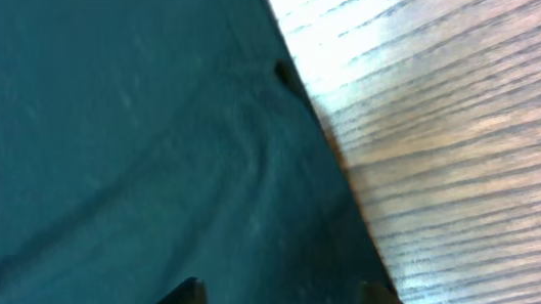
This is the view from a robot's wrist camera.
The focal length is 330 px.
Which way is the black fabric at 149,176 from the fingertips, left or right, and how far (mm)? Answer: left 69 mm
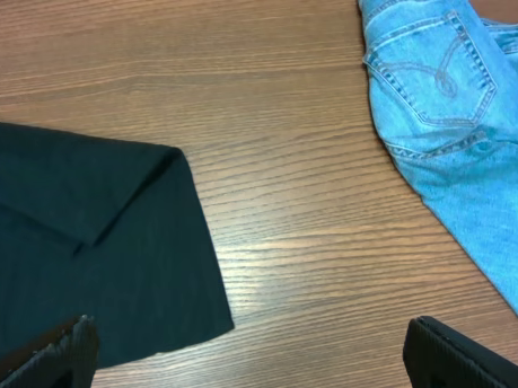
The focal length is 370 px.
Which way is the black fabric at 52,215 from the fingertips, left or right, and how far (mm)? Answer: left 215 mm
